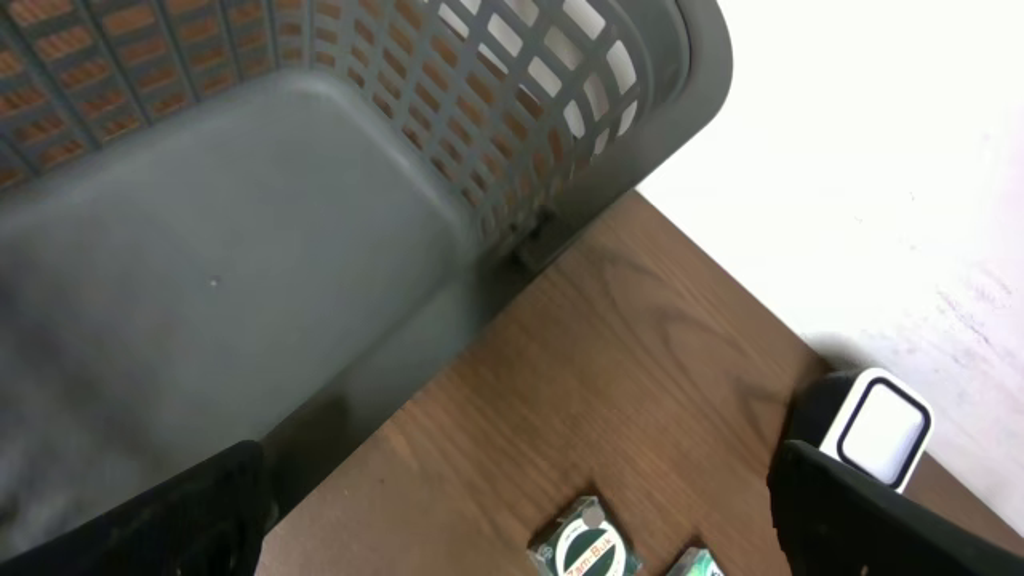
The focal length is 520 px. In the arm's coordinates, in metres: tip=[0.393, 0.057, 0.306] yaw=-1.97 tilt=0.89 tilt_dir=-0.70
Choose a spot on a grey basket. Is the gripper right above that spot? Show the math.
Grey basket: at (268, 239)
Going straight down, the gripper lands at: (356, 489)
Offset right in the picture ≈ -0.084 m
Offset up in the picture ≈ 0.163 m
Picture right, in the arm's axes = (cos(yaw), sin(yaw)) = (cos(-1.97), sin(-1.97)) = (-0.389, -0.921)
Picture up, in the arm's axes = (-sin(yaw), cos(yaw)) = (0.921, -0.389)
Move = offset right * picture right + offset up * picture up = -0.084 * (-0.389, -0.921) + 0.163 * (0.921, -0.389) = (0.183, 0.014) m
New position = tip + move = (0.393, 0.057) + (0.183, 0.014) = (0.576, 0.071) m
Distance to move = sqrt(0.183^2 + 0.014^2) = 0.184 m
Lined up (within 0.02 m)? 0.184 >= 0.02, so no
